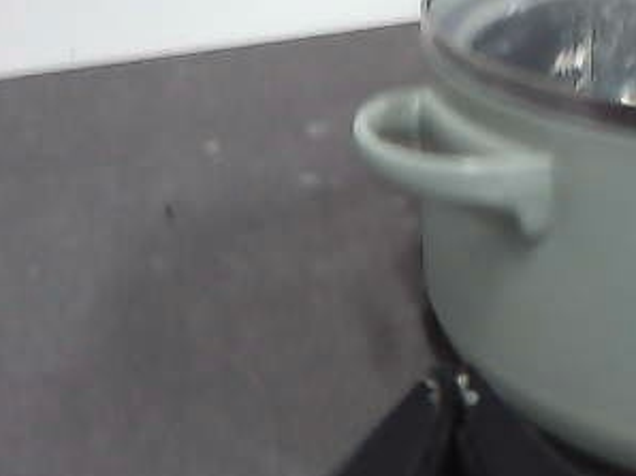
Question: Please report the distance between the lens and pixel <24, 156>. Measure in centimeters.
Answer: 62.6 centimeters

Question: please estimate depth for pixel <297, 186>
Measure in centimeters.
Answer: 54.3 centimeters

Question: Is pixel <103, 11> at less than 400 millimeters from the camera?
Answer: No

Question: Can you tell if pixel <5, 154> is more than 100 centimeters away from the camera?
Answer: No

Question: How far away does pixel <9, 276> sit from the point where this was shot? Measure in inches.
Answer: 19.4 inches

